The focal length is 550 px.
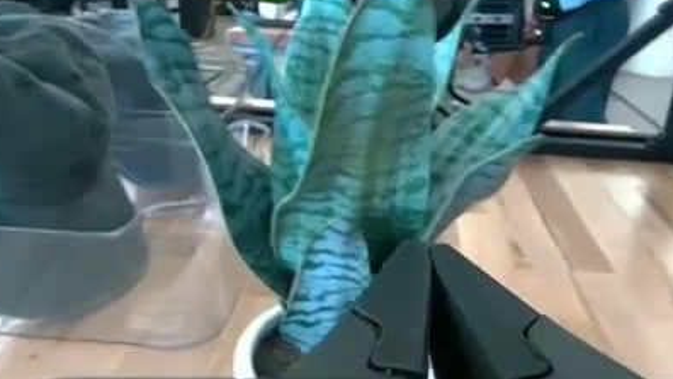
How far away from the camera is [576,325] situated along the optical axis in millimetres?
392

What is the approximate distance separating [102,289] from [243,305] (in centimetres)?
10.3

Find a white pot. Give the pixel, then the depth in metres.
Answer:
(248, 349), 0.252 metres

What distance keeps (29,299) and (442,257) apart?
384 mm

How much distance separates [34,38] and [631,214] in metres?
0.567

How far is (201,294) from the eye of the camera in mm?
423

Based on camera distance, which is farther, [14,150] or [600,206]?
[600,206]

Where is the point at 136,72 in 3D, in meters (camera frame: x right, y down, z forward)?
(-0.196, -0.116, 0.559)

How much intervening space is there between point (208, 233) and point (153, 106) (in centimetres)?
15.6

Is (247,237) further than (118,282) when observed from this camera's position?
No

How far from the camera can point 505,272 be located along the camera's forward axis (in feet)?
1.495

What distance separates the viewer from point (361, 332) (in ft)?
0.227

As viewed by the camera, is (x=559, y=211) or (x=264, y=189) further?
(x=559, y=211)

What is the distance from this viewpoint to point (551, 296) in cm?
42.6

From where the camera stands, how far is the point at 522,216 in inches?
21.62

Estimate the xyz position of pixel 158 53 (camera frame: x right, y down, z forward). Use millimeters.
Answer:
(-72, -55, 230)

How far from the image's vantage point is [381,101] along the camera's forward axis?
0.150 m

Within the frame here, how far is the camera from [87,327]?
39.0 cm
